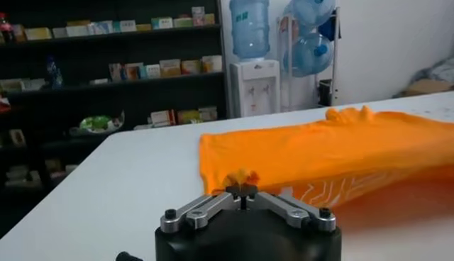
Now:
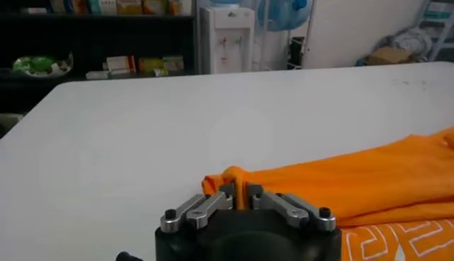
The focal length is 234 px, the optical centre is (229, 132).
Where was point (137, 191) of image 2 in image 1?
[161, 213]
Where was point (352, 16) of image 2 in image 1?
[378, 55]
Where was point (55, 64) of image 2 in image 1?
[110, 122]
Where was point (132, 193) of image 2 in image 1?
[157, 214]
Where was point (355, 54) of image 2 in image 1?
[389, 90]
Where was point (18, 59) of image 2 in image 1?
[84, 120]
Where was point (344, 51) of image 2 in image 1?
[376, 88]
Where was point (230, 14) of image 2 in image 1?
[256, 66]
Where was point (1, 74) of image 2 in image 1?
[71, 132]
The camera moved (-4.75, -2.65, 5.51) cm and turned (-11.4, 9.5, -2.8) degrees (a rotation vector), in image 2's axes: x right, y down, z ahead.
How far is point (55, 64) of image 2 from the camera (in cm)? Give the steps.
In image 1: (110, 122)
Lens distortion: small
With the camera's turn undone = (110, 122) rotated by (11.4, -9.5, 2.8) degrees = (53, 63)
Shift in x = 53 − 55 = -2 px, too small to triangulate
Estimated depth ≈ 139.8 cm
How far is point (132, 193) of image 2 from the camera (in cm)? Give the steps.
In image 1: (157, 214)
Lens distortion: small
With the camera's turn undone = (157, 214) rotated by (11.4, -9.5, 2.8) degrees = (113, 164)
Shift in y = 164 − 193 = -29 px
Pixels from centre = 164 − 132 = 32 px
Depth = (focal length × move down − pixels from centre × move ahead) / shift = (234 × (-2.65) − 32 × 5.51) / (-29) = (-620.1 − 176.32) / (-29) = -796.42 / (-29) = 27.5 cm
